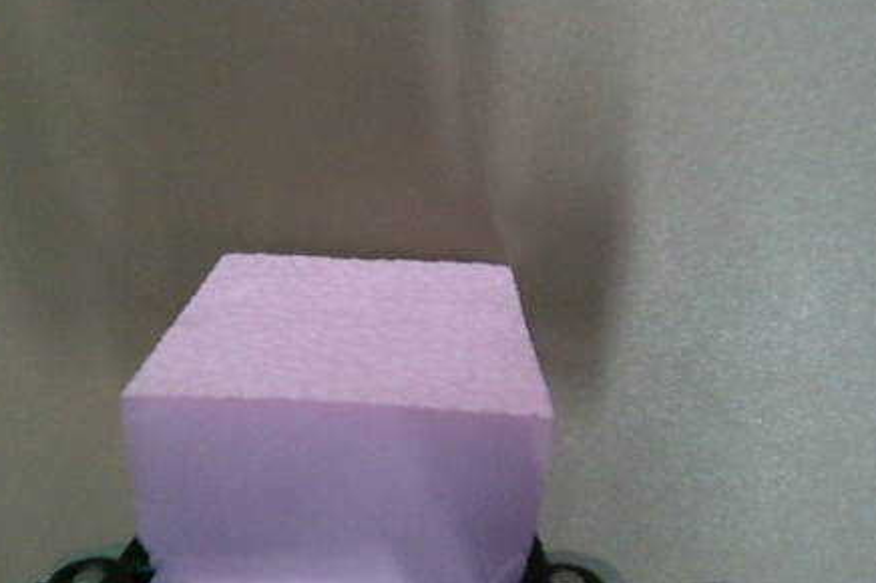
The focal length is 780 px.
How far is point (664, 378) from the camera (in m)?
0.159
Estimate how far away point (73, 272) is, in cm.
17.8
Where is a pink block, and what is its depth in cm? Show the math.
Position in the image: (340, 417)
Endpoints: (135, 484), (541, 484)
Size in the image = 541 - 135 = 406 px
Actual size: about 5.6 cm
Depth = focal length * actual size / size in the image = 780 * 5.6 / 406 = 10.8 cm
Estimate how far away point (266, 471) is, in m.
0.105
